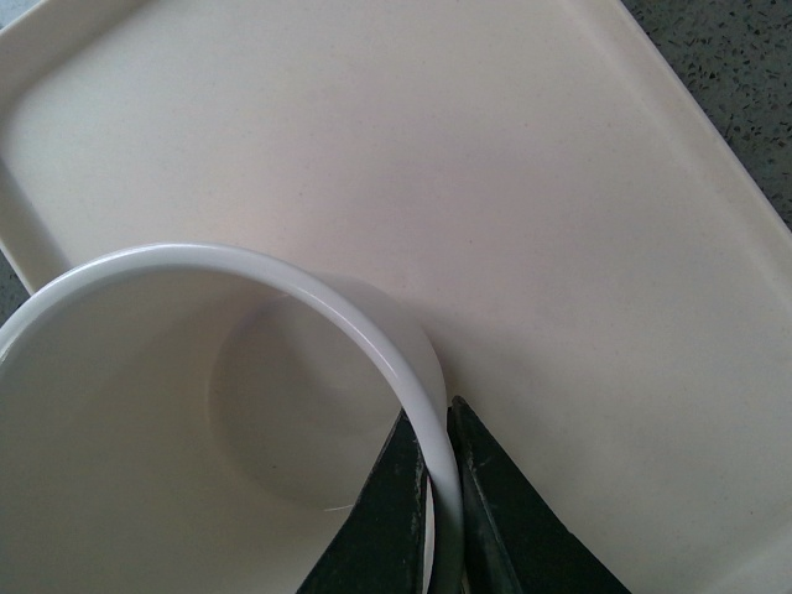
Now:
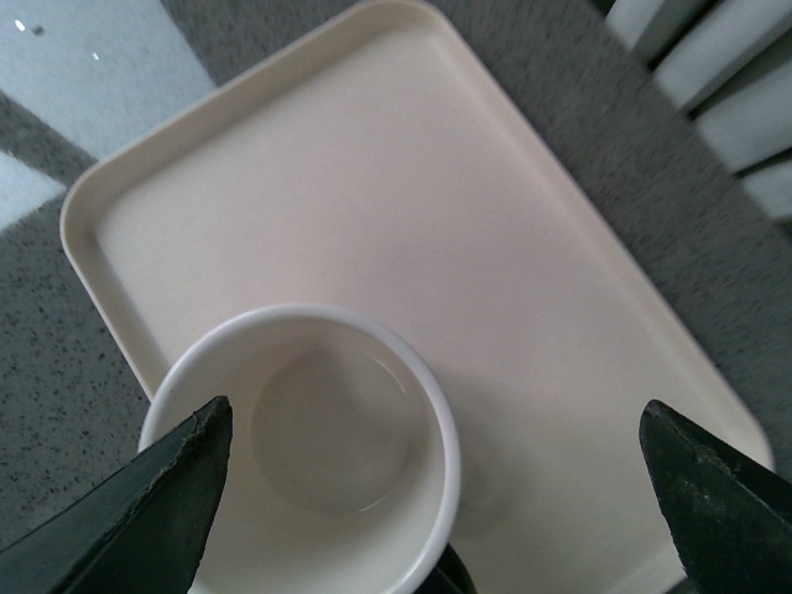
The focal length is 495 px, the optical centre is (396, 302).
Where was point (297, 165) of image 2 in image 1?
[261, 39]
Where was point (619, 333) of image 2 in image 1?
[708, 267]
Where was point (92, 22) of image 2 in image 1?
out of view
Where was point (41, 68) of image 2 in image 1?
out of view
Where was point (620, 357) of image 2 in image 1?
[709, 299]
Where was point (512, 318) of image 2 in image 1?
[560, 248]
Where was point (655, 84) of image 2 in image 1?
out of view
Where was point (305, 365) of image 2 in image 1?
[279, 315]
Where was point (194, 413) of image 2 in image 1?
on the gripper
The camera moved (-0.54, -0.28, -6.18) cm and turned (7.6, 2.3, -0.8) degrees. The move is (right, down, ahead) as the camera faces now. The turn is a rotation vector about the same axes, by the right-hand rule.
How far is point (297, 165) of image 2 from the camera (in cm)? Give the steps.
Same point in image 1: (261, 39)
Lens distortion: small
With the camera's turn undone = (261, 39) rotated by (-7.6, -2.3, 0.8) degrees = (251, 114)
Parallax in y = 114 - 165 = -51 px
Pixels from centre = 114 - 302 = -188 px
Depth = (focal length * move down - pixels from centre * move ahead) / parallax = (495 * (-0.28) - (-188) * (-6.18)) / (-51) = (-138.6 - 1161.84) / (-51) = -1300.44 / (-51) = 25.5 cm
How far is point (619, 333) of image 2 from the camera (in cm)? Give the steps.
Same point in image 1: (708, 267)
Lens distortion: small
With the camera's turn undone = (708, 267) rotated by (-7.6, -2.3, 0.8) degrees = (681, 337)
Parallax in x = 681 - 619 = 62 px
Pixels from centre = 681 - 396 = 285 px
Depth = (focal length * move right - pixels from centre * move ahead) / parallax = (495 * (-0.54) - 285 * (-6.18)) / 62 = (-267.3 - (-1761.3)) / 62 = 1494 / 62 = 24.1 cm
